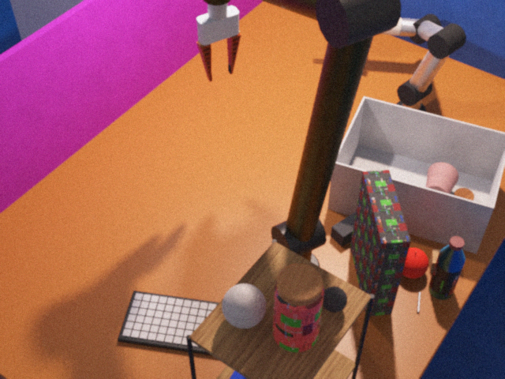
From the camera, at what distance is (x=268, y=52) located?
2.269 m

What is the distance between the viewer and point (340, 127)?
1225 mm

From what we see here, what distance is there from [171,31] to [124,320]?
90.7 centimetres

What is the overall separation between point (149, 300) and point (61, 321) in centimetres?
20.0

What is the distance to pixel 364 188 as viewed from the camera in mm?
1537

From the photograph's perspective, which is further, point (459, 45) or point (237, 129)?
point (237, 129)

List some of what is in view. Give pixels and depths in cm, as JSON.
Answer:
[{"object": "ball", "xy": [244, 305], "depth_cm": 104.3}]

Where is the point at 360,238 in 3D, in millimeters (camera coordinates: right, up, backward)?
(245, -112, -1621)

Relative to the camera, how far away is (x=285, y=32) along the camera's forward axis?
7.678 ft

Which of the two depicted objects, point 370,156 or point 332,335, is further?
point 370,156

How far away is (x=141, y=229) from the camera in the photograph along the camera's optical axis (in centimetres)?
178.4

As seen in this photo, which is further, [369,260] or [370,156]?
[370,156]

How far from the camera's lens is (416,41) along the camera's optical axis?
2112 millimetres

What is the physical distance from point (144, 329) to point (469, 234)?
788 millimetres

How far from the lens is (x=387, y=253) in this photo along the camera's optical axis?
1.440 meters

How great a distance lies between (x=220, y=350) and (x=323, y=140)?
41.3cm

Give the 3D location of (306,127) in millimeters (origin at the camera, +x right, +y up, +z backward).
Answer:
(154, 177, -2034)

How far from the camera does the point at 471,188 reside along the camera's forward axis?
187.3cm
